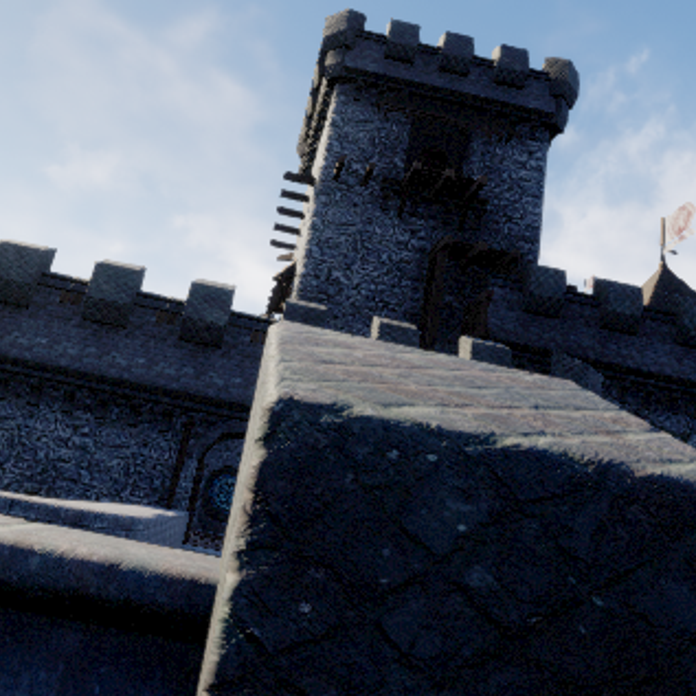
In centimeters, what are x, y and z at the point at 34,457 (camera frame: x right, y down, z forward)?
(-933, 317, 2046)

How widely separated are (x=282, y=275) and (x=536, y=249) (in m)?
10.9

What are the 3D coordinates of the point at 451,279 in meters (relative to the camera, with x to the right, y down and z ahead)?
(4.13, -2.92, 29.13)

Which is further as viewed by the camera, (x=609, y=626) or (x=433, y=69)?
(x=433, y=69)

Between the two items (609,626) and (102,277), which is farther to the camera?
(102,277)

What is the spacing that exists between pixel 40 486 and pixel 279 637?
20777 mm

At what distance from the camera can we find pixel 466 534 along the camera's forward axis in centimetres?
171

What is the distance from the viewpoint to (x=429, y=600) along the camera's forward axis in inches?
65.5

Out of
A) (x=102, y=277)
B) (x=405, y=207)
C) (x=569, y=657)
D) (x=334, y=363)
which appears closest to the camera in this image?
(x=569, y=657)

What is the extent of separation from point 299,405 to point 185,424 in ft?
66.8

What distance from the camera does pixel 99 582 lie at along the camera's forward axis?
6.92ft

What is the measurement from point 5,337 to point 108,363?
3.20 meters

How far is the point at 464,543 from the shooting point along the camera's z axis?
171 centimetres

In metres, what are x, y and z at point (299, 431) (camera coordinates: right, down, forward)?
(-0.12, 0.19, 1.69)

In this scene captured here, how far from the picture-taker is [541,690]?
1.67 metres

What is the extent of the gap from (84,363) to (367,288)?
1191 centimetres

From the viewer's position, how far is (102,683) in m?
2.03

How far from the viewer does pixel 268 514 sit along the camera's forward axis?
64.5 inches

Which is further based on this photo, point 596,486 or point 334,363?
point 334,363

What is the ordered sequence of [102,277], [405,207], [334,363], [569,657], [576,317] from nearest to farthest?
[569,657]
[334,363]
[102,277]
[576,317]
[405,207]

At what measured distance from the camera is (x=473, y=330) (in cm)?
2737

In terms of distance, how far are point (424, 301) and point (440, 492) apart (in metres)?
27.1

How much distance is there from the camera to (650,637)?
5.71ft
